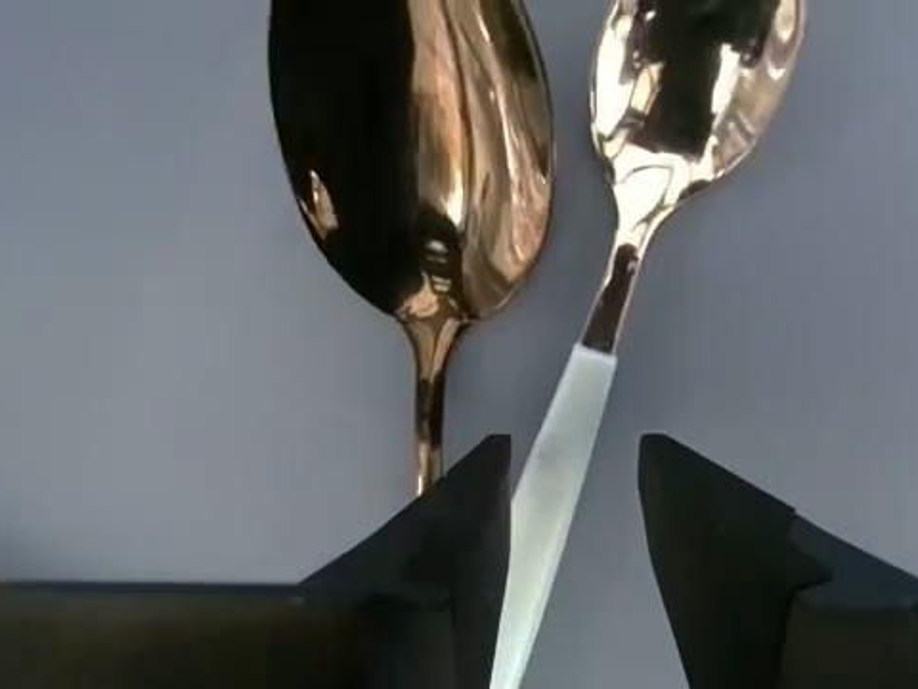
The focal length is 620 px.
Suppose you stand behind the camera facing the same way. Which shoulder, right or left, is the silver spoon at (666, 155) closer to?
right
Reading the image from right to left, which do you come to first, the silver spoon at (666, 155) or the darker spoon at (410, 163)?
the silver spoon
